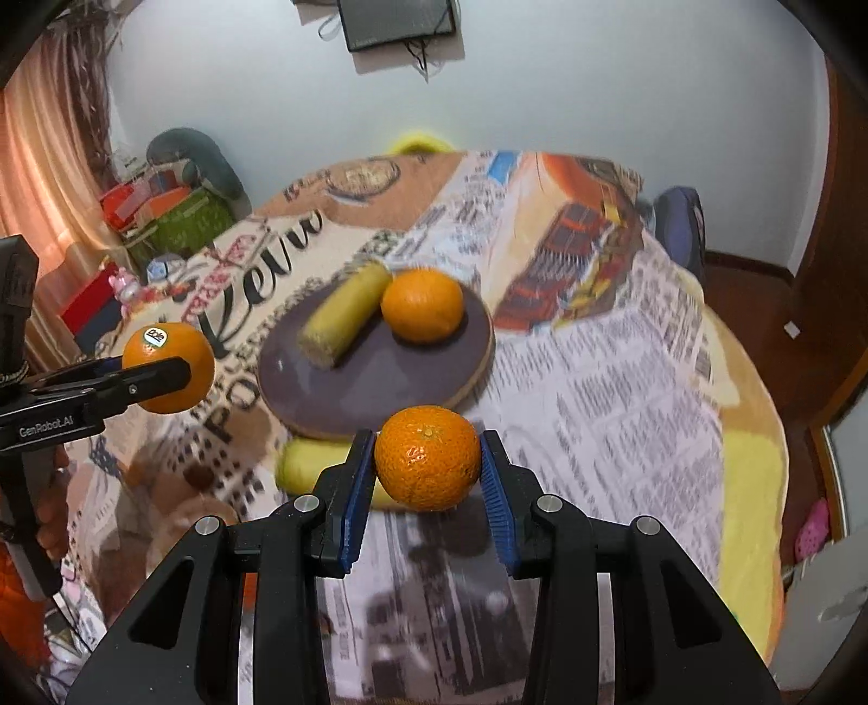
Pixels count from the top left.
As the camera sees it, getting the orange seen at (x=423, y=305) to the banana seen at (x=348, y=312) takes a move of 0.06 meters left, 0.00 meters down and 0.02 meters forward.
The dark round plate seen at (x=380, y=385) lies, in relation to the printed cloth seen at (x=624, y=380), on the left side of it in the image.
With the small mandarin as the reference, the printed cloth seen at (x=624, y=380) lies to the right in the picture.
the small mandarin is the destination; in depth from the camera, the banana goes closer
